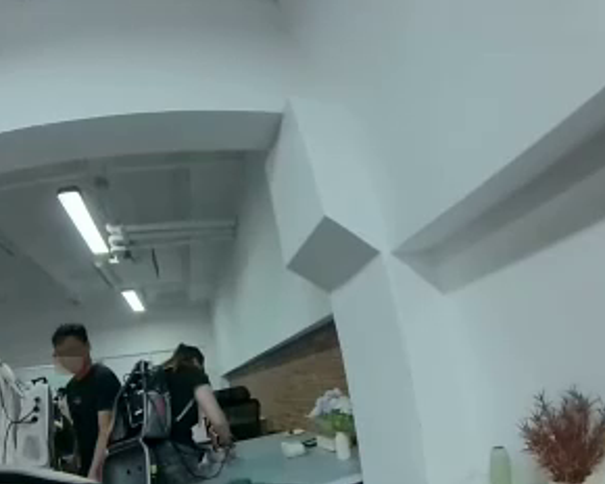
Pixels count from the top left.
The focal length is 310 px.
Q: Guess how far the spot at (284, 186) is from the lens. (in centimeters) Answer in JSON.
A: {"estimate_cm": 125.0}
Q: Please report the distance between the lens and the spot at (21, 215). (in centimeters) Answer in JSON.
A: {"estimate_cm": 238.6}
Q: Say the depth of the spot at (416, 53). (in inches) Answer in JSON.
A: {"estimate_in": 31.3}
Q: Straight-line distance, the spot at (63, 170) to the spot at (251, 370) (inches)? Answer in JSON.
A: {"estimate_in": 108.3}
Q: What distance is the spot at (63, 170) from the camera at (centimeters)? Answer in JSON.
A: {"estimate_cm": 205.8}
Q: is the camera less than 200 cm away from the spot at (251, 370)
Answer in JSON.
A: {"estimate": false}
